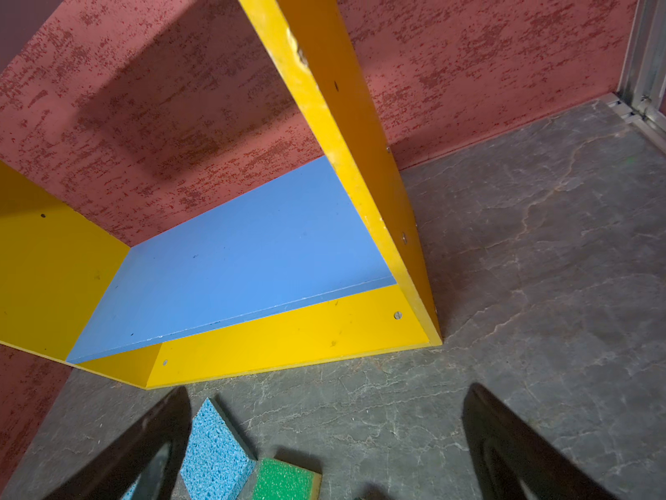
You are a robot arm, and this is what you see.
How far is point (198, 261) away from point (116, 195) (inches)? Round it.
approximately 16 inches
How far from the camera would you say point (116, 195) is (inches)? Round it.
approximately 24 inches
quick q: point (82, 55) farther from cam than point (214, 291)? Return a boolean.
true
Order point (515, 311) and point (198, 261) by distance to the camera: which is closest?
point (515, 311)
What's the camera depth reading for point (261, 190) (inches)? Round it.
approximately 16 inches
What's the distance to point (324, 188) from the camera position (inches)? Round it.
approximately 13 inches
